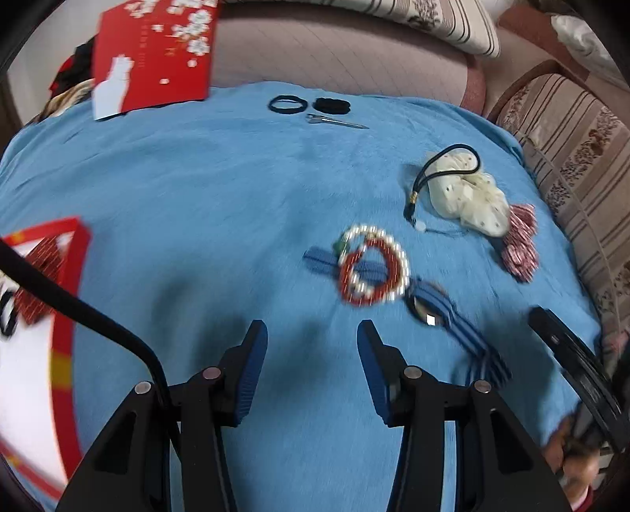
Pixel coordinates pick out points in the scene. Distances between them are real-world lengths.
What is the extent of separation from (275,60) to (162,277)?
431 mm

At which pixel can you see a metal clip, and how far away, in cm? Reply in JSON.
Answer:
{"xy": [334, 121], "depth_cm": 28.5}

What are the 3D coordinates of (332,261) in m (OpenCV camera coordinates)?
(0.015, -0.002, 0.193)

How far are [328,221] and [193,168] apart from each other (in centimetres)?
15.0

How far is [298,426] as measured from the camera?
132mm

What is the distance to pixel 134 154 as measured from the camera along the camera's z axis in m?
0.209

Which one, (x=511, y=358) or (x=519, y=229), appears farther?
(x=519, y=229)

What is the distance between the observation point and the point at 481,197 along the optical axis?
21.8 cm

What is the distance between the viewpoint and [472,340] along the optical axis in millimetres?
175

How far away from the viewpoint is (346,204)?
0.222 metres

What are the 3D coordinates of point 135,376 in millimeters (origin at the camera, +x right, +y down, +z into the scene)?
(-127, 80, 123)

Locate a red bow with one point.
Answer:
(48, 260)

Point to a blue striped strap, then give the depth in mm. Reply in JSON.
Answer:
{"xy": [452, 319], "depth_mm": 184}

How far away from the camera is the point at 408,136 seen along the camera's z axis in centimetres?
30.9

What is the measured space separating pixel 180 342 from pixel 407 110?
493mm

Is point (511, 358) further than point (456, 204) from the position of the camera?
No

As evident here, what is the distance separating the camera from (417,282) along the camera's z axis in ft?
0.640

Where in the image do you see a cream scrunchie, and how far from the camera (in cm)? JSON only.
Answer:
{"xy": [470, 197], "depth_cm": 21.8}

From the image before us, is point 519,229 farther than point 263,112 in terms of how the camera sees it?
No

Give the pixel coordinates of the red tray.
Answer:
(64, 284)

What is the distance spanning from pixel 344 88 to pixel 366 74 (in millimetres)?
56

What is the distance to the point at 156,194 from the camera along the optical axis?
0.194m

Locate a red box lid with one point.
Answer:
[154,55]
